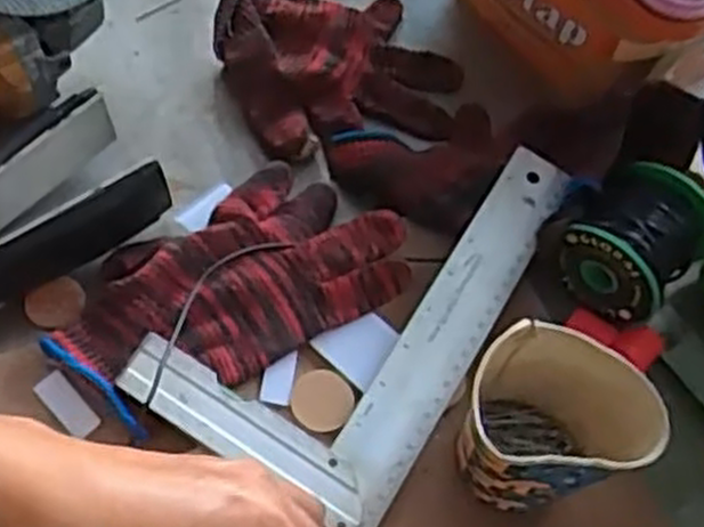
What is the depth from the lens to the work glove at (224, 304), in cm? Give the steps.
Edges: (90, 387), (396, 215)
True span across the line of sight ≈ 19.9 cm
Span in the image = sqrt((396 - 90)^2 + (387 - 215)^2) = 351 px
Focal length ≈ 890 px
Distance = focal length * true span / span in the image = 890 * 19.9 / 351 = 50.5 cm
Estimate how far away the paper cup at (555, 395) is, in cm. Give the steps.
Edges: (459, 431), (669, 431)
True span across the line of sight ≈ 10.2 cm
Span in the image = 669 - 459 = 210 px
Distance = focal length * true span / span in the image = 890 * 10.2 / 210 = 43.2 cm
